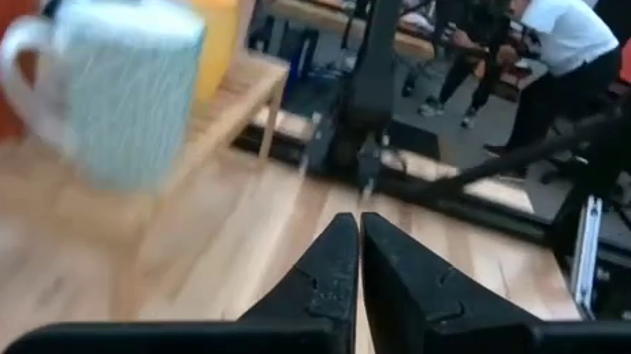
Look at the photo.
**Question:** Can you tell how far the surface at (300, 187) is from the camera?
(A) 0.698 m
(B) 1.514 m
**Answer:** A

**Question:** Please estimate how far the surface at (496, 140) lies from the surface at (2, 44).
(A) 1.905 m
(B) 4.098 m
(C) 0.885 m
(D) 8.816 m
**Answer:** B

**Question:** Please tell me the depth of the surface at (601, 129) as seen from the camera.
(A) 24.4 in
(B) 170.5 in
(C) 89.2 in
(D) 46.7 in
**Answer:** A

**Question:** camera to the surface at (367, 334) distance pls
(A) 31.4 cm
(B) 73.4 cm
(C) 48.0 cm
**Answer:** C

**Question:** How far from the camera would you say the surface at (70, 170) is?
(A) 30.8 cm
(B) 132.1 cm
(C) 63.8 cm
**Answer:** A

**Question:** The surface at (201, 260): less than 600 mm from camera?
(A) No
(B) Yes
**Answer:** B

